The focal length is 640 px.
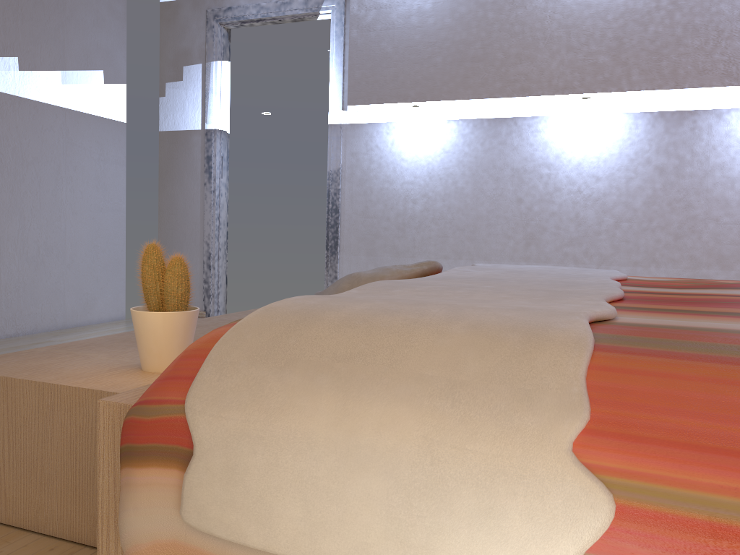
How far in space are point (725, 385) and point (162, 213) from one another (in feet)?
14.3

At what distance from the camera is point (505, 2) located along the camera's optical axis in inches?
135

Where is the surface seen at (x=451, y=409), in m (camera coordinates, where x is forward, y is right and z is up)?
(0.71, 0.09, -0.15)

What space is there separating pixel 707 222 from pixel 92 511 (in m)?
3.21

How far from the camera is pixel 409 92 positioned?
3.66 m

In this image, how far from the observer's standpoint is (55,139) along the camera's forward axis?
372 centimetres

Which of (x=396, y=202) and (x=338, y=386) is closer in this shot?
(x=338, y=386)

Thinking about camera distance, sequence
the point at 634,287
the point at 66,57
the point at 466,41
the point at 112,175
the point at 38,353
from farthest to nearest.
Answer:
the point at 112,175 > the point at 66,57 > the point at 466,41 > the point at 634,287 > the point at 38,353

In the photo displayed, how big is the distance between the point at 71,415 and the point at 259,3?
3637mm

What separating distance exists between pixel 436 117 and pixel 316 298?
306 centimetres

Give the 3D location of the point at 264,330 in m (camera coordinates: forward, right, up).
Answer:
(0.86, -0.14, -0.07)

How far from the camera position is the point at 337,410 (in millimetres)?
744

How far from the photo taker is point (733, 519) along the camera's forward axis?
592 mm

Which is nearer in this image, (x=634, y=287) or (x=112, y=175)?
(x=634, y=287)

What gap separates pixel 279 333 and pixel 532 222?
302 centimetres

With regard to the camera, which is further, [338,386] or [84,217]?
[84,217]

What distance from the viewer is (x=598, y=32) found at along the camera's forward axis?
3279 mm

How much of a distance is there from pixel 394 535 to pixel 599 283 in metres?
1.01

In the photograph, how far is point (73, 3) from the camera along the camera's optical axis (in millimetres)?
3791

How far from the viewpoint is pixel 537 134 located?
3628 millimetres

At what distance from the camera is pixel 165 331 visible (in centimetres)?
133

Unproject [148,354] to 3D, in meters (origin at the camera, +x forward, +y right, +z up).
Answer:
(1.35, -0.47, -0.16)

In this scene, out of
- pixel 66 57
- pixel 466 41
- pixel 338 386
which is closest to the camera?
pixel 338 386
